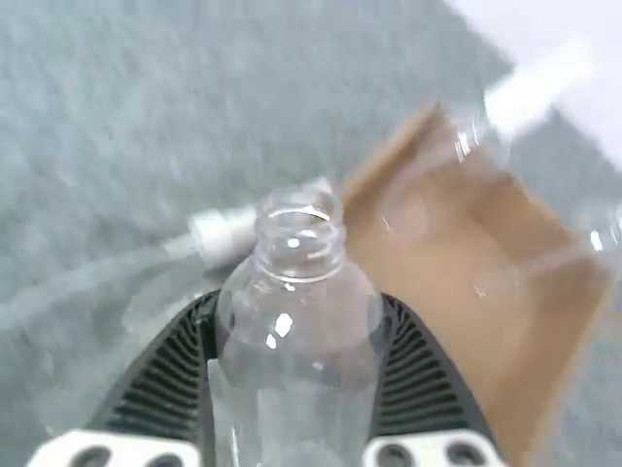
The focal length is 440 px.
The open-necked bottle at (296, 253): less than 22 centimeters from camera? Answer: Yes.
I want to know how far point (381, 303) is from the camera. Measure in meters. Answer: 0.123
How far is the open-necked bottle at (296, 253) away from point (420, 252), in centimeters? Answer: 27.1
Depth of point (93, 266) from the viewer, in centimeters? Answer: 25.1
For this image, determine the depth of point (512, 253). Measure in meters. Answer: 0.388
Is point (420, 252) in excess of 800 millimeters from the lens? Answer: No.
